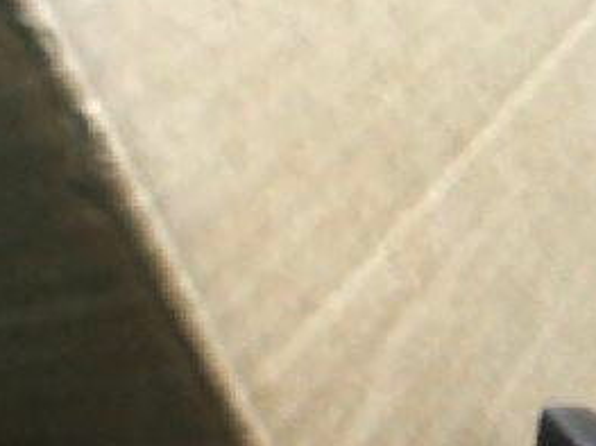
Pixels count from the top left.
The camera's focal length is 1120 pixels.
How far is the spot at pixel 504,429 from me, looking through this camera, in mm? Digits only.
139
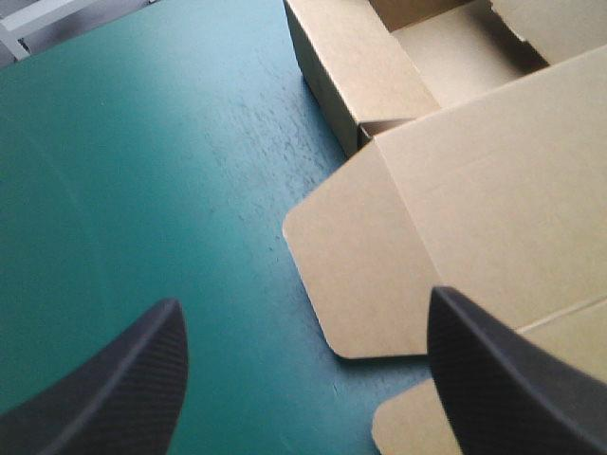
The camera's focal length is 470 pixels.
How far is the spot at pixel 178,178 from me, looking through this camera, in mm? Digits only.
510
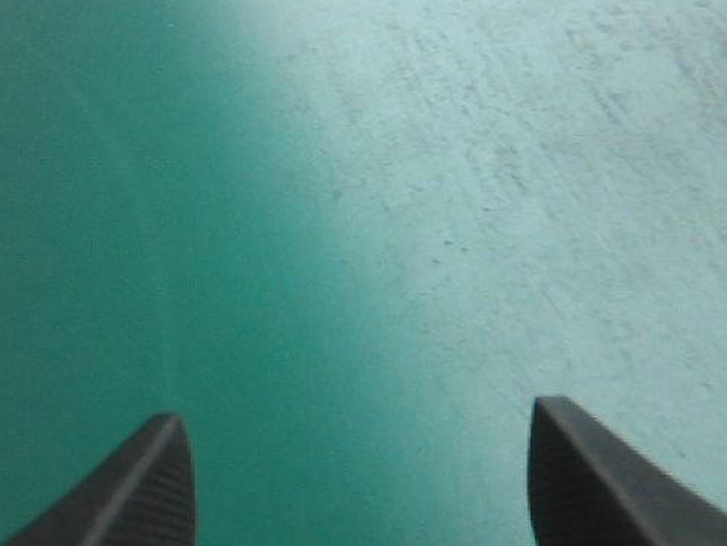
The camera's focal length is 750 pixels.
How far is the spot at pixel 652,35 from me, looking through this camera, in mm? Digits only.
456
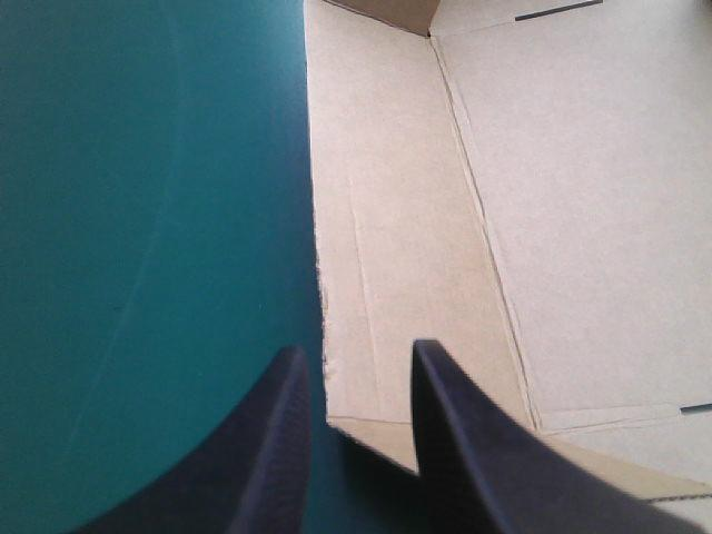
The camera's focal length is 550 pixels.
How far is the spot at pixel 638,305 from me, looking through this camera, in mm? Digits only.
267
